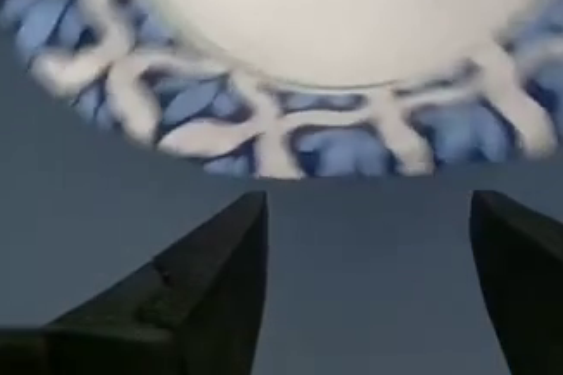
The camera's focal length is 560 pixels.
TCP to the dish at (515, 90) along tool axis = 1.6 cm
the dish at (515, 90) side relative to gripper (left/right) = right
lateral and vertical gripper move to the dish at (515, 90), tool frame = 3.1 cm to the right; 2.1 cm up
